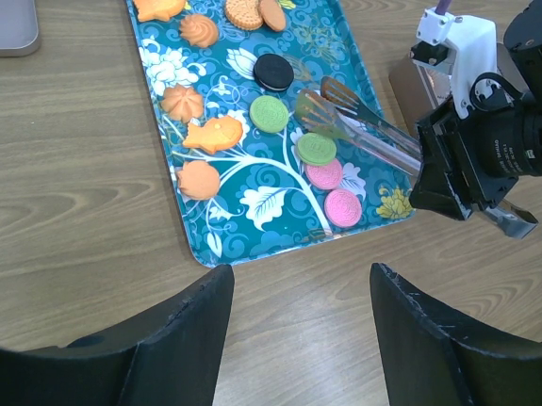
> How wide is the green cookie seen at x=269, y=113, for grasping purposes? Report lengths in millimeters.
I'd put it at 44 mm.
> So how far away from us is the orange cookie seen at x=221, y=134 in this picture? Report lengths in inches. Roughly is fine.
It's 15 in away.
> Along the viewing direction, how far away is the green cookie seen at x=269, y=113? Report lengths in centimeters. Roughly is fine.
It's about 41 cm away.
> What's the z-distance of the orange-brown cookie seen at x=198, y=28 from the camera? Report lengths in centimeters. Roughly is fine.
The orange-brown cookie seen at x=198, y=28 sits about 40 cm away.
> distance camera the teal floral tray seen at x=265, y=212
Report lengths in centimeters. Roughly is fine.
It's roughly 38 cm from the lens.
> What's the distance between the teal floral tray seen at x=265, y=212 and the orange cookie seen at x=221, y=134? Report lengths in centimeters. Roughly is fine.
Looks like 9 cm.
